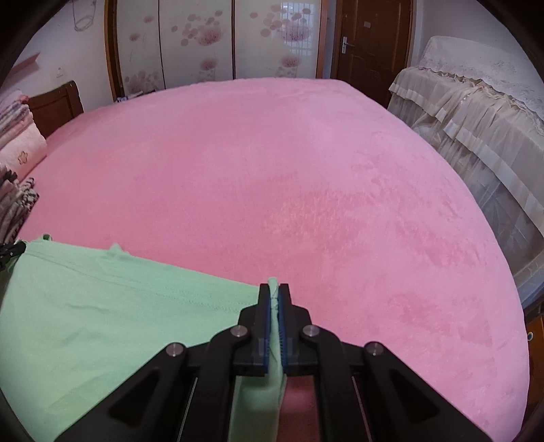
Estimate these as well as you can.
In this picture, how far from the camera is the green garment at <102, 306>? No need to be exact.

~11 cm

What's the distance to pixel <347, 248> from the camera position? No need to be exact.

~15 cm

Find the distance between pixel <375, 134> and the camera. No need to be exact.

~31 cm

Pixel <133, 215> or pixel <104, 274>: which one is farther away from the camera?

Pixel <133, 215>

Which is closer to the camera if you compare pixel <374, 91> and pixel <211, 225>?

Pixel <211, 225>

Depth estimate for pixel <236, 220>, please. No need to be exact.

~17 cm

